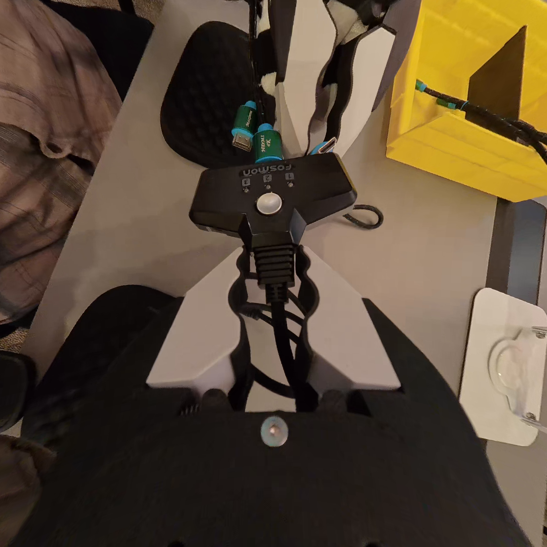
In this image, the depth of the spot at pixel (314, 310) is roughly 0.09 metres.
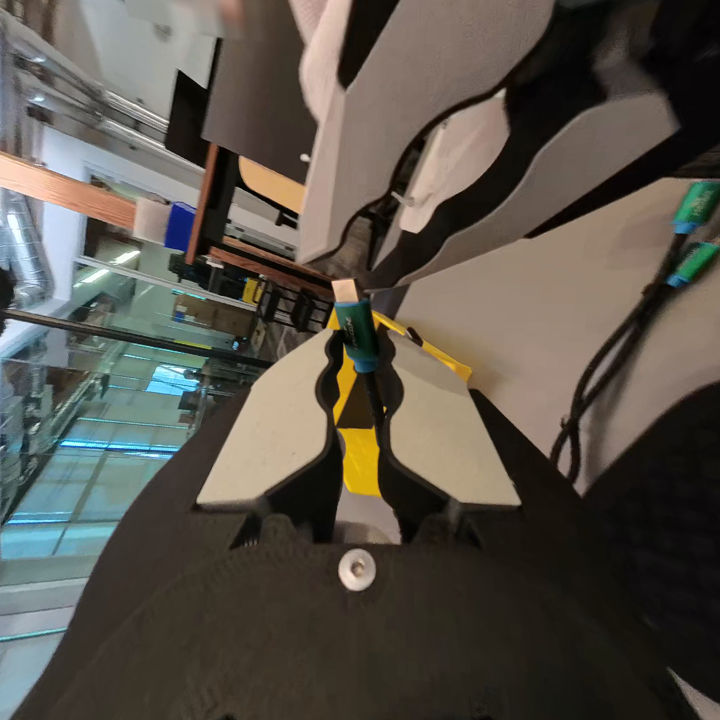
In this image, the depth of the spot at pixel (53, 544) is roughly 3.94 metres.
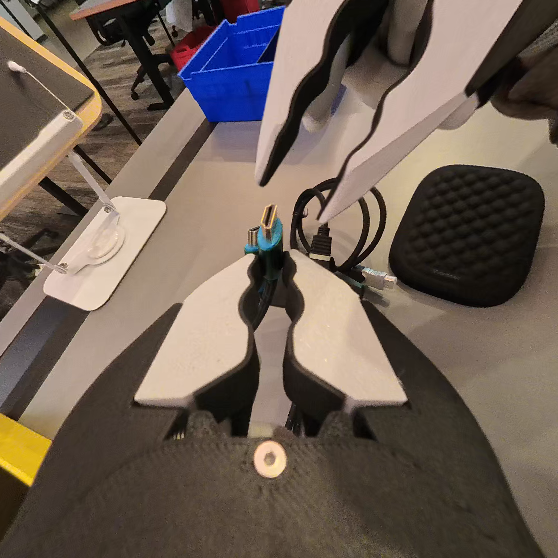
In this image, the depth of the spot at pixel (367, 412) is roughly 0.06 metres.
